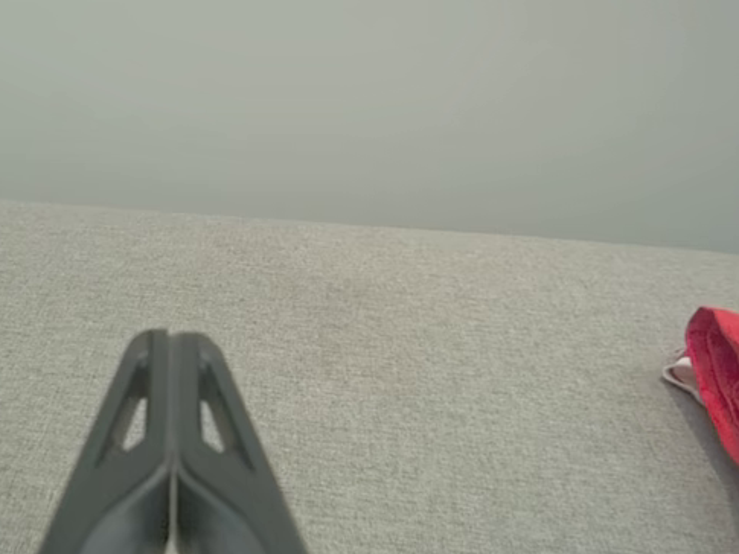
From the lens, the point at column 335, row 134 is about 655 mm away.
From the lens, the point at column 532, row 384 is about 358 mm away.
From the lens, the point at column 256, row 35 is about 605 mm away.
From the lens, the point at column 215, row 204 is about 687 mm away.
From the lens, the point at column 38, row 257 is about 382 mm away.
